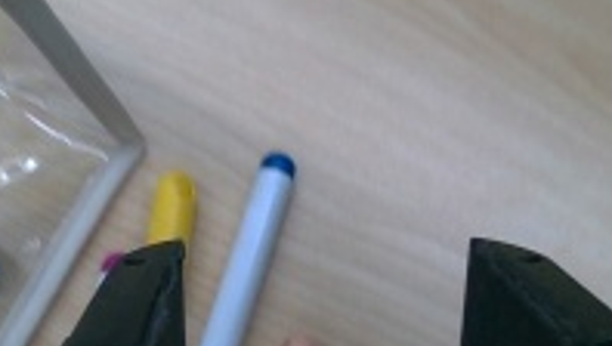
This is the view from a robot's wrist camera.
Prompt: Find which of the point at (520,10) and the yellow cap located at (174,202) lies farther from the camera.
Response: The point at (520,10).

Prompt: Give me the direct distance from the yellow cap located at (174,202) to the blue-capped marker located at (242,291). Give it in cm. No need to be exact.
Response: About 4 cm.

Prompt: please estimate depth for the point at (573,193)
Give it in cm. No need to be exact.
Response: About 28 cm.

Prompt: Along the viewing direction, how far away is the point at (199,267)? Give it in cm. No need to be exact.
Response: About 26 cm.

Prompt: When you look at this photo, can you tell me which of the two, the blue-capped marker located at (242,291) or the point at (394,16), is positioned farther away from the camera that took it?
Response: The point at (394,16).

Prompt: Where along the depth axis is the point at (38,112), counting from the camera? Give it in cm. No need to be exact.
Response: About 28 cm.

